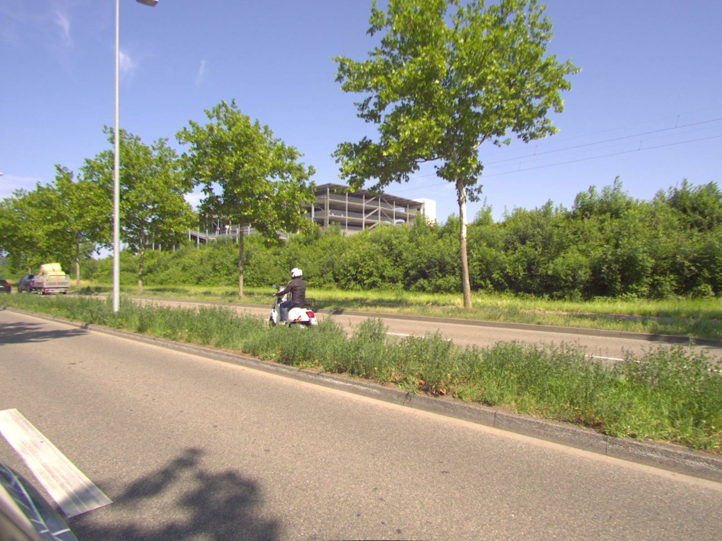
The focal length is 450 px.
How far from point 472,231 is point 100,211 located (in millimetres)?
26455

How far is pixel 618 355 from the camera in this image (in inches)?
320

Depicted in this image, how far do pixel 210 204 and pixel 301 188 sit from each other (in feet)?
18.9

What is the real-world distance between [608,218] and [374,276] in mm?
16377

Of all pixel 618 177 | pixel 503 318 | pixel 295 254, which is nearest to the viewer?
pixel 503 318

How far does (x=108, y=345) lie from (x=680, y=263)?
23089 mm

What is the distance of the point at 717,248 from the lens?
63.2 feet

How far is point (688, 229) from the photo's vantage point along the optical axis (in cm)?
2320

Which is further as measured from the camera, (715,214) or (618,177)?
(618,177)

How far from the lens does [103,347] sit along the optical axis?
9.69 metres

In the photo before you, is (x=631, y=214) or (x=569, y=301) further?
(x=631, y=214)

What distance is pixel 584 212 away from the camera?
28.8 metres

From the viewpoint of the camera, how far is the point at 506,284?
25557 millimetres

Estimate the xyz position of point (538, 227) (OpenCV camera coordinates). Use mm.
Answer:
(11215, -2603, 27875)

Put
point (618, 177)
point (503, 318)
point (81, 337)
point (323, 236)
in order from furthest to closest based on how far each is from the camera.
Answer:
point (323, 236), point (618, 177), point (503, 318), point (81, 337)

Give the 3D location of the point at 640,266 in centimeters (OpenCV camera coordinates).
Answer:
(1316, -19, 2060)

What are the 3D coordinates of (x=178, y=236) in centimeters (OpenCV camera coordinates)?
(-1455, -269, 3660)

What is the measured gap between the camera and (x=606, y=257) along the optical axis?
22.0 metres

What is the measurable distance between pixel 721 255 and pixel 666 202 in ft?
25.4

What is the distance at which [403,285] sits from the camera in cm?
3248

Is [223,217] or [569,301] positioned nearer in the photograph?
[569,301]

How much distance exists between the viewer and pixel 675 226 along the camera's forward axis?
23.1 m

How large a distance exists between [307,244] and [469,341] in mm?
38473
